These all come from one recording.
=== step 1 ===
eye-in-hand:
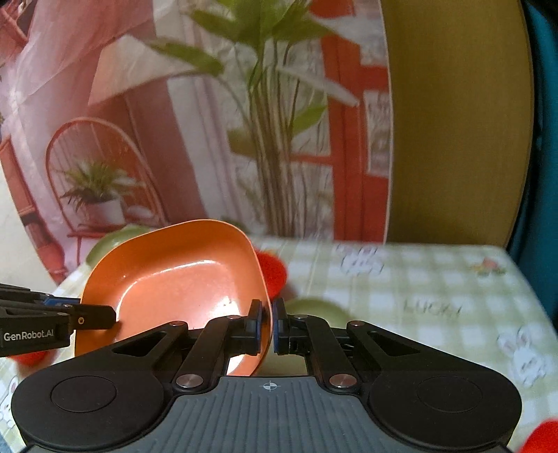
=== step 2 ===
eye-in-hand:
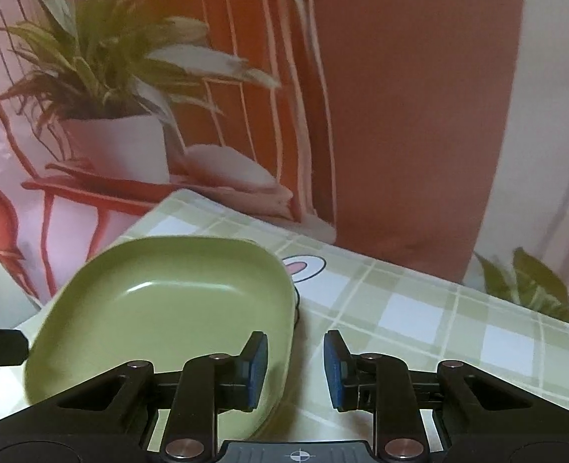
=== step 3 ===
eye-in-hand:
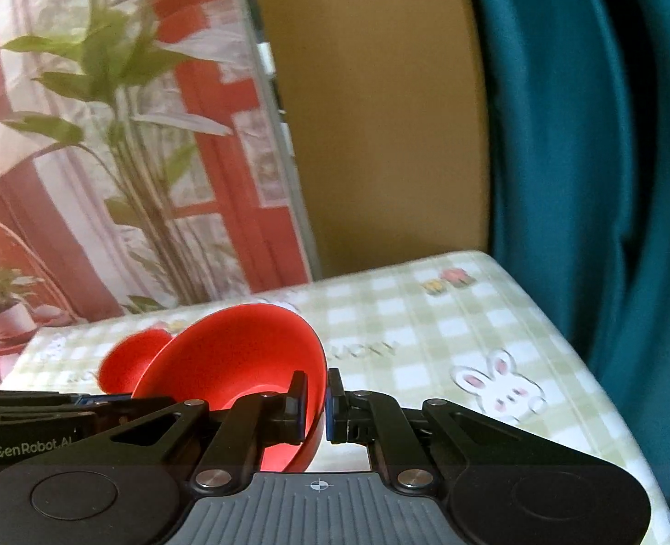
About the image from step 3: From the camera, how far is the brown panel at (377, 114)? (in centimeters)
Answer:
44.4
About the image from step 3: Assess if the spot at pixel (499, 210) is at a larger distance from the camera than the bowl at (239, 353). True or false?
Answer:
true
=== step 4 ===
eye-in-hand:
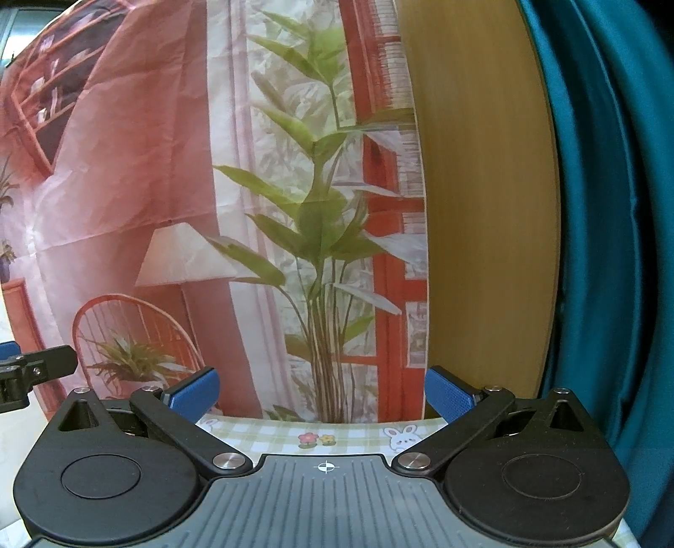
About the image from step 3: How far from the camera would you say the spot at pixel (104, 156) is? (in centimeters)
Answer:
40.9
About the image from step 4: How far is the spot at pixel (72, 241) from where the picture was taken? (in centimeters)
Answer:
57.0
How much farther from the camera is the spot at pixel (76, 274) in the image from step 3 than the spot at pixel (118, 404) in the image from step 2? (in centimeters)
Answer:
45.4
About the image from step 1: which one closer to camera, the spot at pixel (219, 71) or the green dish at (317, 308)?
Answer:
green dish at (317, 308)
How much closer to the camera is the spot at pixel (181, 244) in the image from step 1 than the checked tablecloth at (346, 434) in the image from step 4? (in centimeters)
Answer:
43.8
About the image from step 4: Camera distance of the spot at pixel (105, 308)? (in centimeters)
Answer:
62.5
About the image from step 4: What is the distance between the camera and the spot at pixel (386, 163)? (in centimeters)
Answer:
52.1
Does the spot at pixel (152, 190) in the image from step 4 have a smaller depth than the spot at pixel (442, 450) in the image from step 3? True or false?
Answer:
false
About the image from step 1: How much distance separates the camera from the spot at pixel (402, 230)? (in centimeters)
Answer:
46.4
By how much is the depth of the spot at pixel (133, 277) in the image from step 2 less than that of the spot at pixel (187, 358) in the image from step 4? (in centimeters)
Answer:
46.1
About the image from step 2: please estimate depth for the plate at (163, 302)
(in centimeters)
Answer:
20.8
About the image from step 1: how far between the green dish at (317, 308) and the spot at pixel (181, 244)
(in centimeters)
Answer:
19.1
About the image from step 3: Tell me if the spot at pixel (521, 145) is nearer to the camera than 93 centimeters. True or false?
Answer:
true
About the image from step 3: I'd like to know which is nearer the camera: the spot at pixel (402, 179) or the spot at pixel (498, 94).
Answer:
spot at pixel (498, 94)
